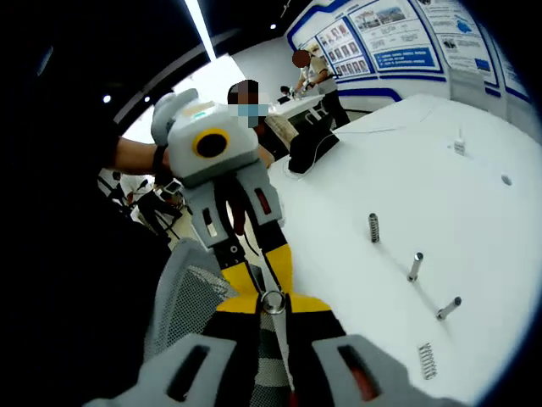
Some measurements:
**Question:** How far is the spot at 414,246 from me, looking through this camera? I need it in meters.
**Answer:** 0.213

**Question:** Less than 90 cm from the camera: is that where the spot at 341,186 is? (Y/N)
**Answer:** Y

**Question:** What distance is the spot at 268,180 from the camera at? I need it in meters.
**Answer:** 0.159

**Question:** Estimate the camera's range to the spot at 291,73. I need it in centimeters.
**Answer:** 344.4

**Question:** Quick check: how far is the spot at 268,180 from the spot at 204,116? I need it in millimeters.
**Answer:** 79

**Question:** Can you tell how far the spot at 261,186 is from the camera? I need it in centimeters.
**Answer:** 15.6

